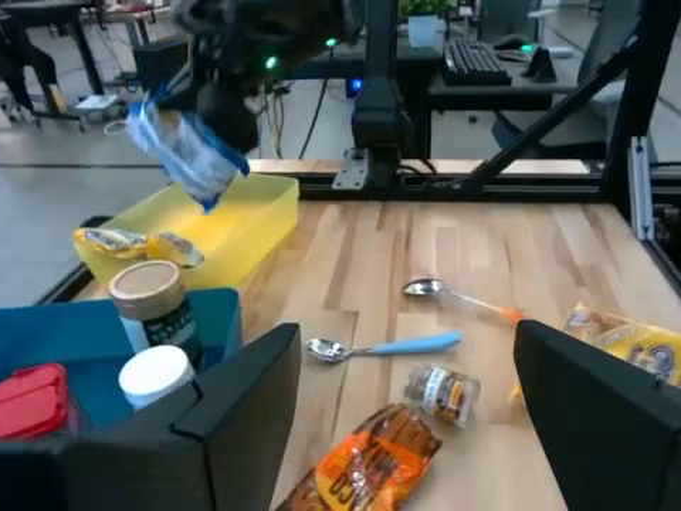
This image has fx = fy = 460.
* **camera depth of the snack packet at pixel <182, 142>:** 0.45 m
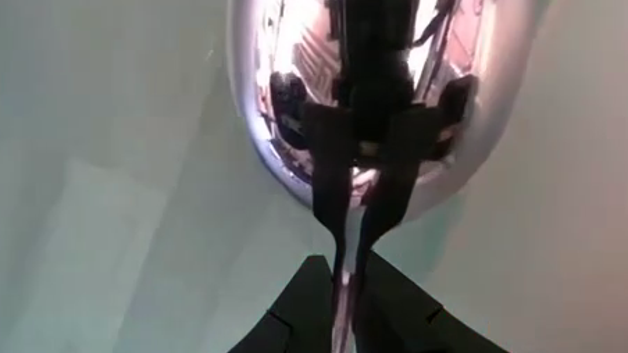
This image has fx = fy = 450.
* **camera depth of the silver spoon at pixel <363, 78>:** 0.06 m
